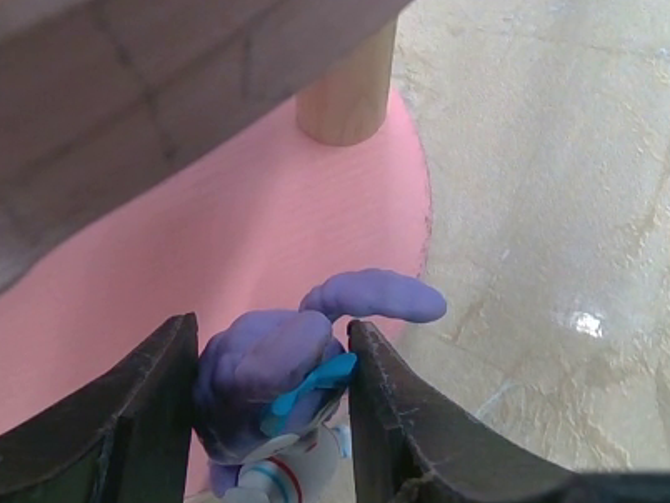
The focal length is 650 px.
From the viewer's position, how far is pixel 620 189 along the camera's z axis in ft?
0.776

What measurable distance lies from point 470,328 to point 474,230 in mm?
36

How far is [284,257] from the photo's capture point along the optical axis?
196 mm

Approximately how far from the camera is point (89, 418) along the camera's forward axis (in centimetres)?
8.7

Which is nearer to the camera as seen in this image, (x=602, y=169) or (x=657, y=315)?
(x=657, y=315)

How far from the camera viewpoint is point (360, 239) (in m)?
0.198

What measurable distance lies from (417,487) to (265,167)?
0.502 ft

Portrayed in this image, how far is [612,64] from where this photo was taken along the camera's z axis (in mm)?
257

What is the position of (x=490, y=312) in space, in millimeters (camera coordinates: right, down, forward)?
(52, 20, 219)

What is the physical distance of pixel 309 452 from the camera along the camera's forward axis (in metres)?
0.147

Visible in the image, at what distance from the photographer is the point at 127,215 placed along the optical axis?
0.201m

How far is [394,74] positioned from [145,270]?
12.7 cm

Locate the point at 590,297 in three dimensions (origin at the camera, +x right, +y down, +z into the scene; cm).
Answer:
(8.6, 1.5, 22.1)

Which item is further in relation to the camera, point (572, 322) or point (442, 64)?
point (442, 64)

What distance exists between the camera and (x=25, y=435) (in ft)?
0.271

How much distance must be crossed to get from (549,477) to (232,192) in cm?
15.2

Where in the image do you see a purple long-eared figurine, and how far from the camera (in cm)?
[267, 380], 12.2 cm

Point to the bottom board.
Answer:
(67, 340)

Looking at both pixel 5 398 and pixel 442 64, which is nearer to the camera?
pixel 5 398
